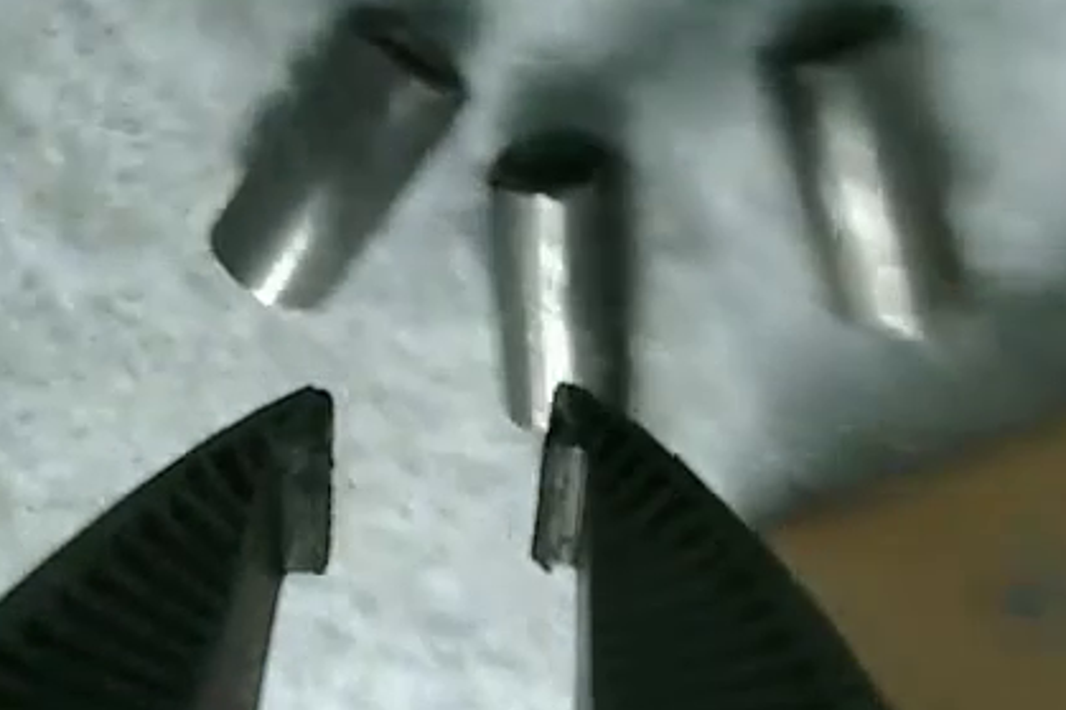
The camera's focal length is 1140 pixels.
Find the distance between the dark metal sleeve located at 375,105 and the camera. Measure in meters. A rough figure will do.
Approx. 0.13 meters.
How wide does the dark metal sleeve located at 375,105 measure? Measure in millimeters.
Approx. 16 millimeters.
